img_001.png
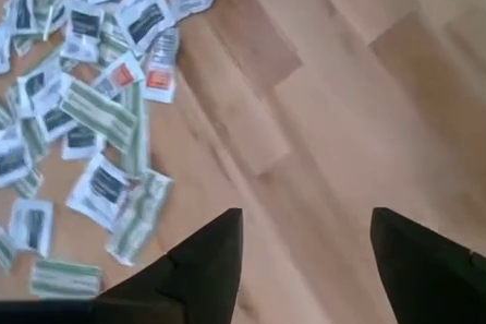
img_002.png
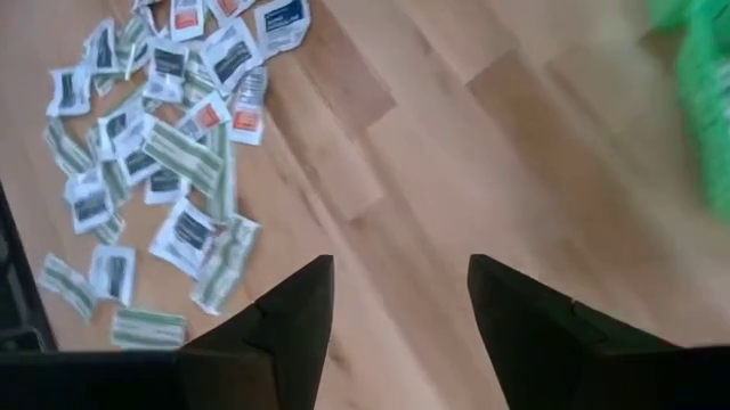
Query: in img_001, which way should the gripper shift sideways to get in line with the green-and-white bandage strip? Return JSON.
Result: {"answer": "left"}
